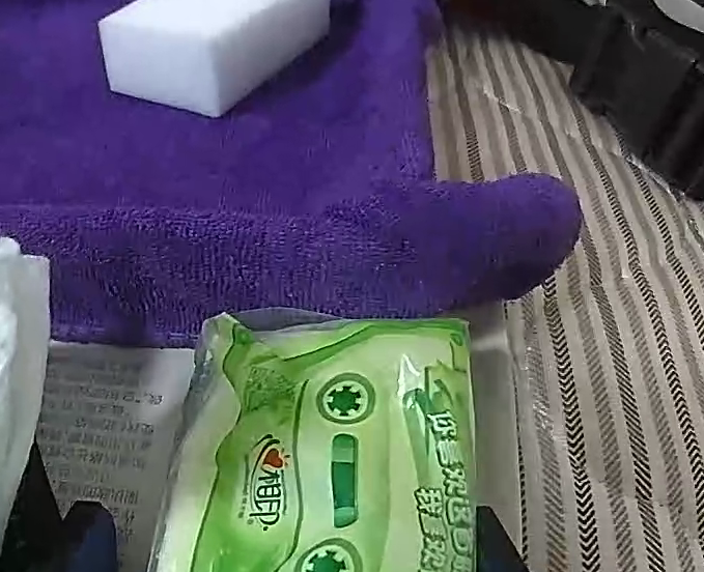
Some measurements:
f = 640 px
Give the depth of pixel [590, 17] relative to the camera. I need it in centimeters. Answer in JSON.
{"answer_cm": 25.0}
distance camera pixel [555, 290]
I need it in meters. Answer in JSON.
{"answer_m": 0.170}
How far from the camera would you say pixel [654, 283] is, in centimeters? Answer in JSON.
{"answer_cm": 17.7}
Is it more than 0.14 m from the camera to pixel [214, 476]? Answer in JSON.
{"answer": false}
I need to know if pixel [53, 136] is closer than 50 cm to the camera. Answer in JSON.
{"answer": true}
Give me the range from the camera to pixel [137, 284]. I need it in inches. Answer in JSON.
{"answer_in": 5.1}
